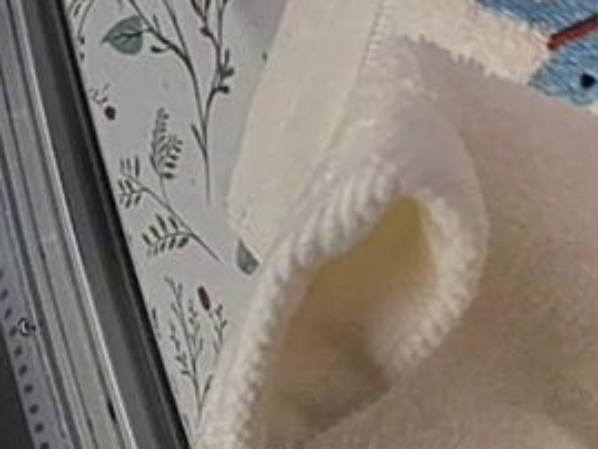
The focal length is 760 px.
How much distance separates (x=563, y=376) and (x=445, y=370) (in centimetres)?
1.7

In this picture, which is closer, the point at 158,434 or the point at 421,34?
the point at 421,34

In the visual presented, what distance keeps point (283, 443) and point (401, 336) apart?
2.0cm

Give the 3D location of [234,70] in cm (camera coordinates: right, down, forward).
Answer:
(-2.0, -4.7, 22.7)

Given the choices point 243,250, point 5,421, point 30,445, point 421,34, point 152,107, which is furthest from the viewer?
point 5,421

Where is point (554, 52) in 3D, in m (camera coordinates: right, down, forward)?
(0.048, -0.031, 0.134)

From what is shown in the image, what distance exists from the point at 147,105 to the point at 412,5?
0.137m

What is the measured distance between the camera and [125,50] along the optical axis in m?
0.275

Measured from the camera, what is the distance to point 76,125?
1.117 feet

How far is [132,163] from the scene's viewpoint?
281 millimetres

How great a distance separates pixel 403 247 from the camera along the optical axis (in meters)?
0.081

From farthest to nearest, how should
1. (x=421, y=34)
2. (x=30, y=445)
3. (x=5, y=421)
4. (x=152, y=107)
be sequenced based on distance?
1. (x=5, y=421)
2. (x=30, y=445)
3. (x=152, y=107)
4. (x=421, y=34)

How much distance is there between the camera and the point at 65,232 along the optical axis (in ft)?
1.100

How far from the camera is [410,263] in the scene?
0.267ft

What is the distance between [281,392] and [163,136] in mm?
189

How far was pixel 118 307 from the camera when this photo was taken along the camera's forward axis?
0.325 metres

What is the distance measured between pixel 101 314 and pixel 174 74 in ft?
0.406

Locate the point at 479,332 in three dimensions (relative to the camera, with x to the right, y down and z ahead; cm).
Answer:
(2.4, 1.5, 9.8)

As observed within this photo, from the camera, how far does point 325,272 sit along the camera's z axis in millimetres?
81

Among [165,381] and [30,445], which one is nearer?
[165,381]

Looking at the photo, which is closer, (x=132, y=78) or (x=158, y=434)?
(x=132, y=78)

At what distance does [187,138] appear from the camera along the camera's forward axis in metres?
0.251
